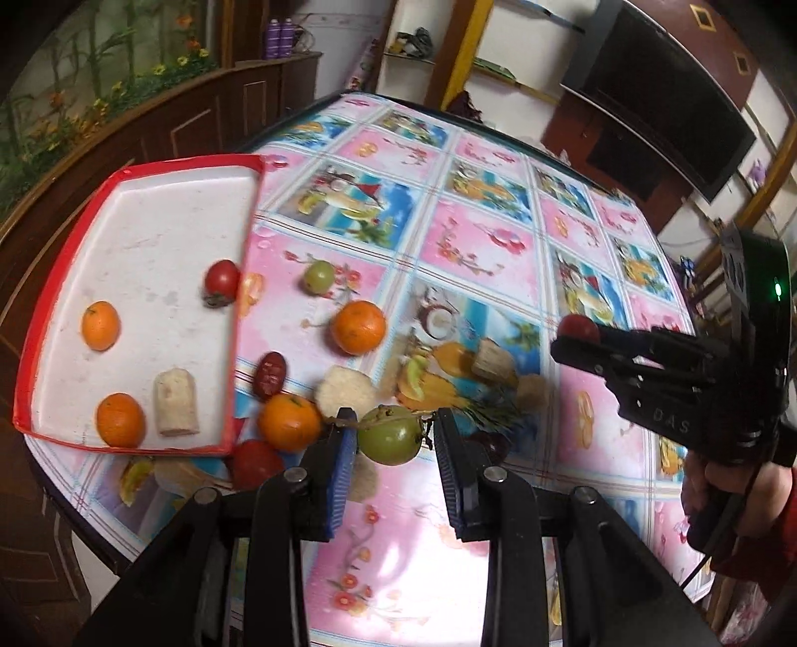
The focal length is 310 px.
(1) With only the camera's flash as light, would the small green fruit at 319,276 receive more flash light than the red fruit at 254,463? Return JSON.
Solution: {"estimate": "no"}
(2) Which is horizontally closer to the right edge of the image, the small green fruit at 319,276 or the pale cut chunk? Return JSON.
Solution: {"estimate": "the small green fruit"}
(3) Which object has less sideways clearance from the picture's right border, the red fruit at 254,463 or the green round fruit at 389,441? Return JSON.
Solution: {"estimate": "the green round fruit"}
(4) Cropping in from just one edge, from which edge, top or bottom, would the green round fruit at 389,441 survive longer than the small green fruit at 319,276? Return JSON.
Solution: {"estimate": "top"}
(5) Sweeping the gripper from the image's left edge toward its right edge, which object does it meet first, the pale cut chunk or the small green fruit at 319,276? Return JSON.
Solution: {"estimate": "the pale cut chunk"}
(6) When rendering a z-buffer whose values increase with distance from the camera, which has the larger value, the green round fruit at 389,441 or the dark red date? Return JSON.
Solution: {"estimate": "the dark red date"}
